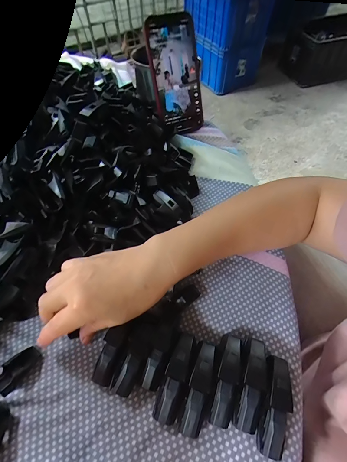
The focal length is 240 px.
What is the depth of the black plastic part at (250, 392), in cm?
21.5
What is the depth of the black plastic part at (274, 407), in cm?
20.7
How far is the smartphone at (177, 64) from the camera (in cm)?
38.4
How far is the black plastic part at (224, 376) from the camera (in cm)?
22.1
